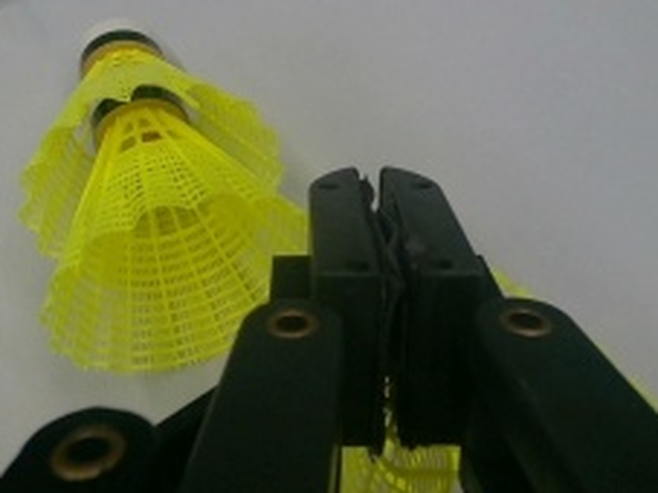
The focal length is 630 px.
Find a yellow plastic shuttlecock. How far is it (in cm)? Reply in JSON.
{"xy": [128, 218], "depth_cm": 14.2}
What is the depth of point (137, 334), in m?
0.17
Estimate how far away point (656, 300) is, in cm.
17.9
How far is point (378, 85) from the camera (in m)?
0.21
